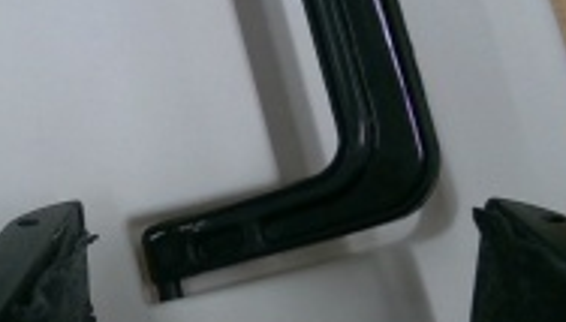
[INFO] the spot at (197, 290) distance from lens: 11.8 cm
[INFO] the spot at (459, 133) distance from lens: 13.6 cm
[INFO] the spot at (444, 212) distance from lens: 13.1 cm
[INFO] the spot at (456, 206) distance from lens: 13.2 cm
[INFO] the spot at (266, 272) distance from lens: 12.1 cm
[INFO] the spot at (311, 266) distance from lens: 12.4 cm
